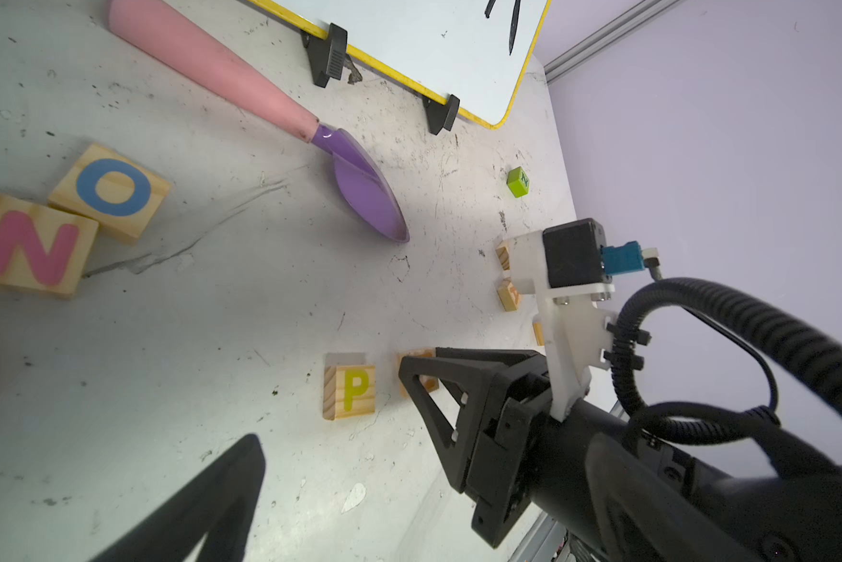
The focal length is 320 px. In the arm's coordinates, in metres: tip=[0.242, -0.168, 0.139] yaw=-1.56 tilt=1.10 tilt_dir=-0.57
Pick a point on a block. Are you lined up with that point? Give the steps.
Block: at (109, 191)
Going straight down, the gripper lands at: (260, 431)
Error right in the picture ≈ -0.086 m
Error up in the picture ≈ 0.093 m
Picture right, in the arm's axes = (cos(yaw), sin(yaw)) = (cos(-1.56), sin(-1.56)) = (0.011, -1.000)
Picture up, in the arm's axes = (-sin(yaw), cos(yaw)) = (1.000, 0.011)
Move = error right × picture right + error up × picture up = -0.086 × (0.011, -1.000) + 0.093 × (1.000, 0.011) = (0.092, 0.087) m
Goal = tip + move = (0.242, -0.168) + (0.092, 0.087) = (0.334, -0.081) m
Distance to move = √(0.092² + 0.087²) = 0.127 m
Lined up (within 0.02 m)? 0.127 ≥ 0.02, so no
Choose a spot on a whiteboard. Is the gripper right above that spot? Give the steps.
Whiteboard: at (423, 33)
Going straight down, the gripper lands at: (260, 431)
Error right in the picture ≈ 0.059 m
Error up in the picture ≈ 0.297 m
Picture right, in the arm's axes = (cos(yaw), sin(yaw)) = (cos(-1.56), sin(-1.56)) = (0.011, -1.000)
Picture up, in the arm's axes = (-sin(yaw), cos(yaw)) = (1.000, 0.011)
Move = error right × picture right + error up × picture up = 0.059 × (0.011, -1.000) + 0.297 × (1.000, 0.011) = (0.298, -0.056) m
Goal = tip + move = (0.242, -0.168) + (0.298, -0.056) = (0.540, -0.224) m
Distance to move = √(0.298² + (-0.056)²) = 0.303 m
Lined up (within 0.02 m)? 0.303 ≥ 0.02, so no
